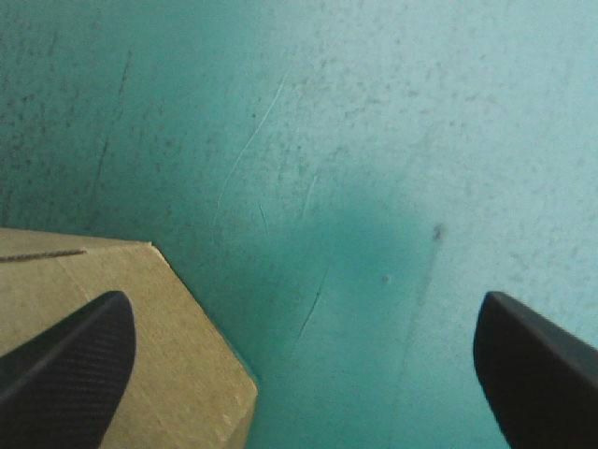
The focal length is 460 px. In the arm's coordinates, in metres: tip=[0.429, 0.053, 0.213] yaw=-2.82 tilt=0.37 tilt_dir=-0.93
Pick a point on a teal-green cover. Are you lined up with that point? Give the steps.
Teal-green cover: pixel (374, 140)
Where the gripper would land: (328, 259)
Gap right in the image ≈ 0.024 m
Gap up in the image ≈ 0.066 m
Image right, in the arm's axes = (cos(yaw), sin(yaw)) = (cos(-2.82), sin(-2.82)) = (-0.949, -0.316)
Image up, in the arm's axes = (-sin(yaw), cos(yaw)) = (0.316, -0.949)
Move = gap right × image right + gap up × image up = 0.024 × (-0.949, -0.316) + 0.066 × (0.316, -0.949) = (-0.002, -0.070) m
New position = tip + move = (0.429, 0.053) + (-0.002, -0.070) = (0.427, -0.017) m
Length of the move = √((-0.002)² + (-0.070)²) = 0.070 m
Lined up (within 0.02 m)? 0.070 ≥ 0.02, so no
